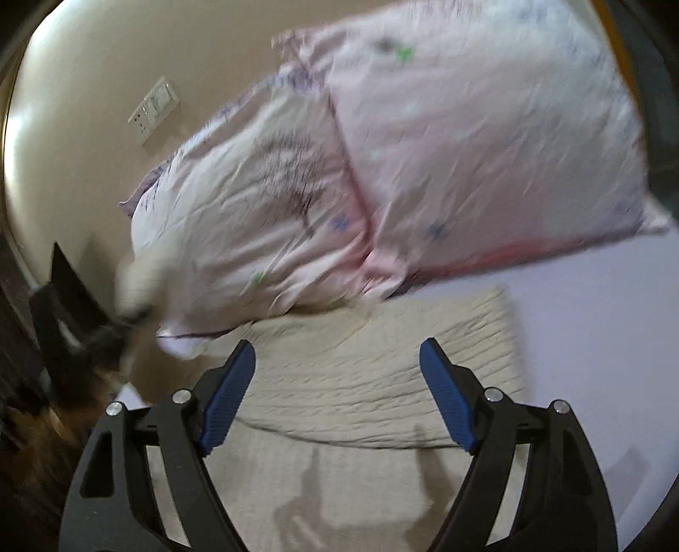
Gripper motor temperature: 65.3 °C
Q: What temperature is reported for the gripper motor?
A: The reported gripper motor temperature is 65.3 °C.
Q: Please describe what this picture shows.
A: The picture shows a black gripper held over a bed, with a cream-coloured cloth lying in front of patterned pillows and a blurred dark shape at the left.
Q: what is distance of the spot at (411, 217) to the camera
Use centimeters.
A: Estimated at 27.4 cm.
Q: The spot at (234, 229): more than 48 cm from the lens or not? Yes or no?
A: no
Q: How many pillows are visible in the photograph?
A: Two pillows
Q: Is it the wall socket at pixel (155, 108) or the spot at (425, 319) that's closer to the camera?
A: The spot at (425, 319) is the nearer one.
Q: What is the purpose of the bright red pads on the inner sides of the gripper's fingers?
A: The pads on the gripper's fingers are blue, not red, and they appear to be intended for gripping objects.
Q: For this image, determine the depth of the spot at (458, 408). Use centimeters.
A: About 7.2 cm.
